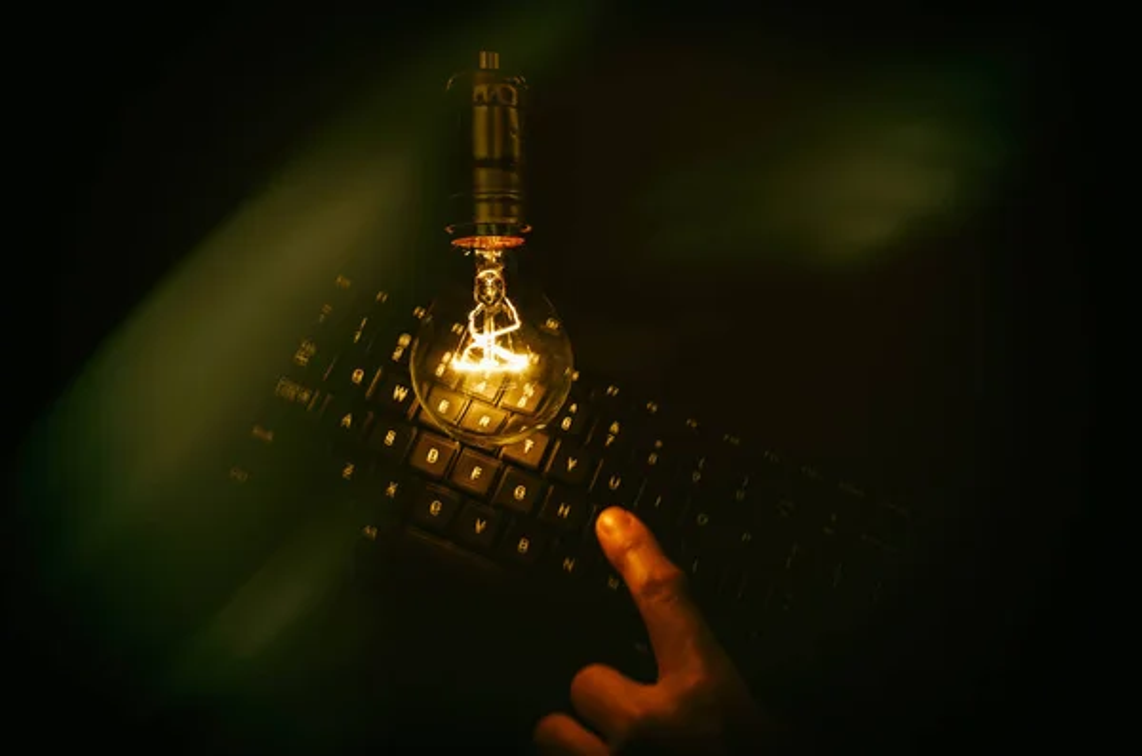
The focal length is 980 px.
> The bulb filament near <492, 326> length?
53 millimeters
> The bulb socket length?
81 millimeters
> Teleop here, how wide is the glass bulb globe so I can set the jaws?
70 millimeters
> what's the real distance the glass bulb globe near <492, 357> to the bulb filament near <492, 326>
14 millimeters
